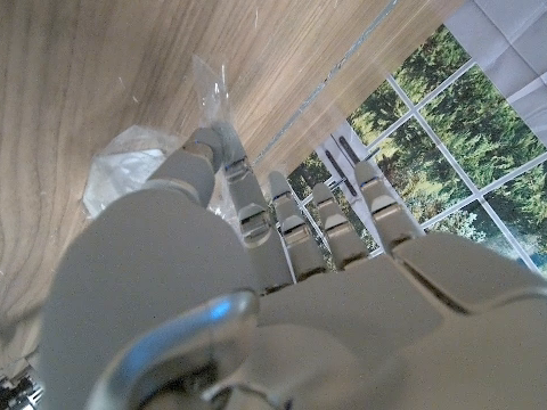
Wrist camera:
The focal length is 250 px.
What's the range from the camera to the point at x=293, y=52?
The point at x=293, y=52 sits about 9.4 inches away.
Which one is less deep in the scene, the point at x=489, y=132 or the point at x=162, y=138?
The point at x=162, y=138 is closer to the camera.
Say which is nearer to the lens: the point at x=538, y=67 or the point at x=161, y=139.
Looks like the point at x=161, y=139.
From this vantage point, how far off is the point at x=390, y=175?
It's roughly 22.0 inches from the lens.
